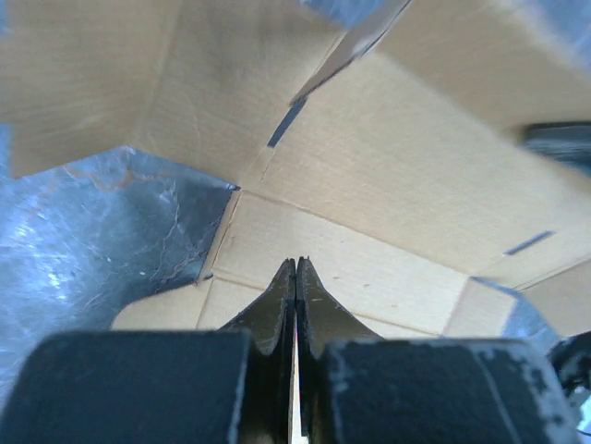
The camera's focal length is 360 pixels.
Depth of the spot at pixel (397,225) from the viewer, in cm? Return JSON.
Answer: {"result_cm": 21.3}
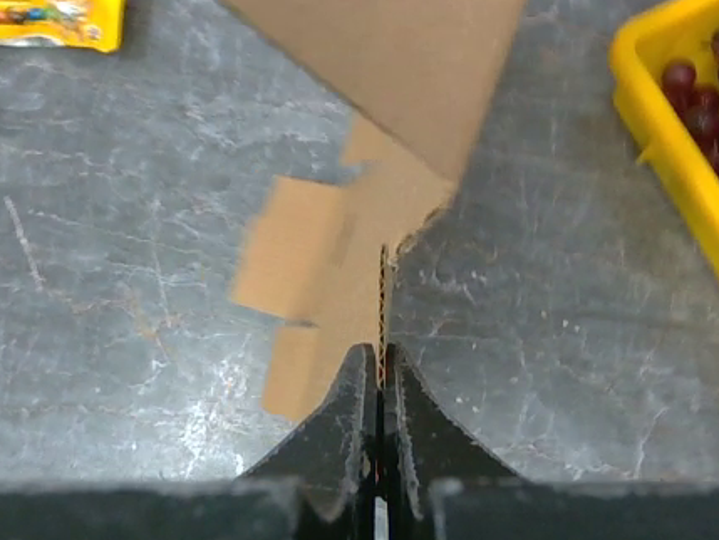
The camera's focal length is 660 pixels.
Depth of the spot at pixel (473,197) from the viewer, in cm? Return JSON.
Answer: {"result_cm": 40.4}
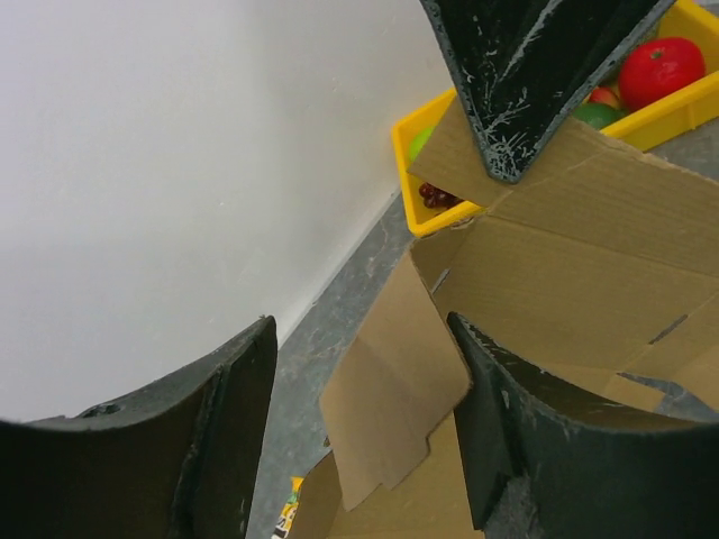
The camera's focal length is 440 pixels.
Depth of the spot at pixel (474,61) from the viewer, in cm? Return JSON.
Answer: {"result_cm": 12.6}
